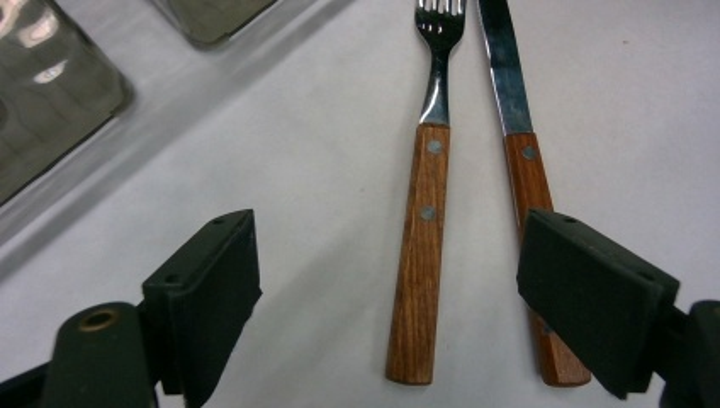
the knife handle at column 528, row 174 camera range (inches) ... 5.9
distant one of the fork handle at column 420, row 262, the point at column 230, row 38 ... point at column 230, row 38
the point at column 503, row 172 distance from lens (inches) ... 6.3
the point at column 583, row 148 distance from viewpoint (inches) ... 6.5
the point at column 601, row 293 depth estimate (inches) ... 2.9
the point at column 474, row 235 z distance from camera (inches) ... 6.0
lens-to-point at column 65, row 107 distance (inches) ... 5.1
